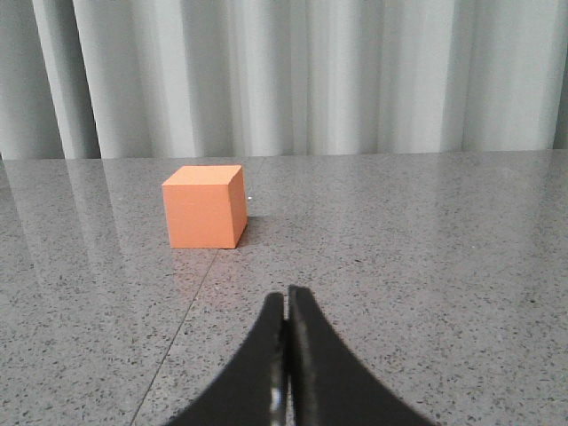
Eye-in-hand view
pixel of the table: (426, 266)
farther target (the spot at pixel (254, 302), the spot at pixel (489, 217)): the spot at pixel (489, 217)
